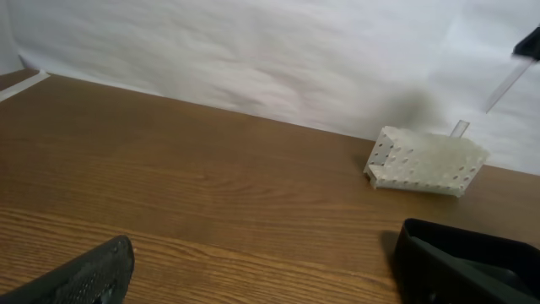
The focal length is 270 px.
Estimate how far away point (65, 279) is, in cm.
6.8
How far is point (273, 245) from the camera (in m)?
0.324
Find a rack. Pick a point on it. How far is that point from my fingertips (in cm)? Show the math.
Where the fingertips would meet: at (264, 253), depth ≈ 9.6 cm
Rack: at (426, 159), depth ≈ 44.7 cm
Forward = object depth − fingertip depth = 44.7 − 9.6 = 35.1 cm
Right of the fingertips ≈ 26.7 cm
Down from the fingertips ≈ -2.5 cm
Straight-line distance = √(forward² + right² + down²) = √(35.1² + 26.7² + (-2.5)²) = 44.2 cm
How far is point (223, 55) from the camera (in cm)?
57.5
